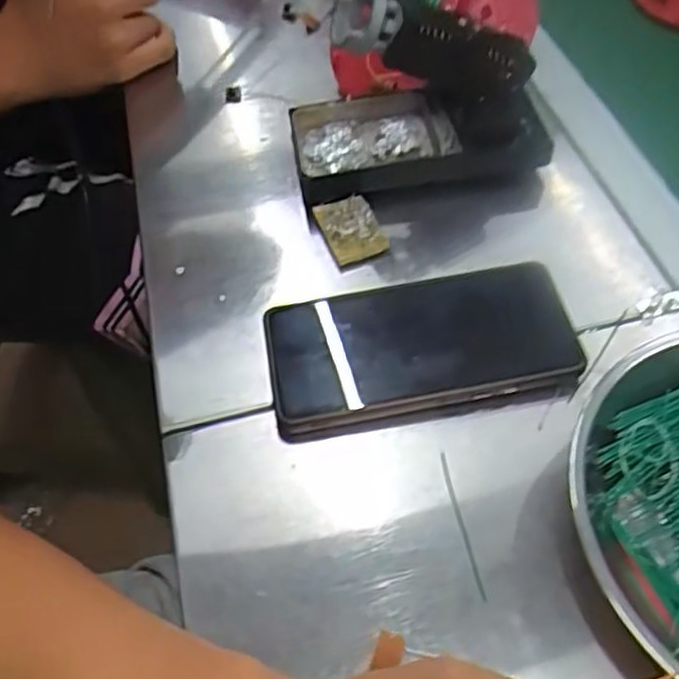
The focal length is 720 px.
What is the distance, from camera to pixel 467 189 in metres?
0.483

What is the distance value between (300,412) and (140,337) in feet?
1.239

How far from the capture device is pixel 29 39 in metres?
0.537

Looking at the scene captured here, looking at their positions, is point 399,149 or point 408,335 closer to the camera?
point 408,335

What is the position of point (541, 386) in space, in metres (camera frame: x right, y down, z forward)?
(0.107, 0.025, 0.379)

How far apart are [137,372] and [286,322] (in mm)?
807

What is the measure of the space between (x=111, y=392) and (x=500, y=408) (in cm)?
90.8

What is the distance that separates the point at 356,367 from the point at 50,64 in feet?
1.217

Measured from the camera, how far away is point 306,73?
55.6cm

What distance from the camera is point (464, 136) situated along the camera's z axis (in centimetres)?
48.9

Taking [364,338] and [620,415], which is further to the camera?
[364,338]

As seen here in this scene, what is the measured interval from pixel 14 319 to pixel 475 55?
564 millimetres

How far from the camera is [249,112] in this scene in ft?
1.819

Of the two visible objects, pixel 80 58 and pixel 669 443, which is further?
pixel 80 58

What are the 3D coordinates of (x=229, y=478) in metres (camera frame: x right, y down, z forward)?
(-0.057, 0.072, 0.381)

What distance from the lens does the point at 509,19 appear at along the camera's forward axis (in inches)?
21.87

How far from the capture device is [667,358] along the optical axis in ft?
1.218

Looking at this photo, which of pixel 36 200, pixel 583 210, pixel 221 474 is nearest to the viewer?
pixel 221 474

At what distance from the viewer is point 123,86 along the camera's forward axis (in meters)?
0.573

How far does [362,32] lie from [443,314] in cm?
16.6

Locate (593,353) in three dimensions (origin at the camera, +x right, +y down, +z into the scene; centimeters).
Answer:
(14.2, 0.8, 40.1)

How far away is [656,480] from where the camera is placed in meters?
0.335

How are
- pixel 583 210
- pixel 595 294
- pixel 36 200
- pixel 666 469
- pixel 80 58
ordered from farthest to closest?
pixel 36 200 → pixel 80 58 → pixel 583 210 → pixel 595 294 → pixel 666 469
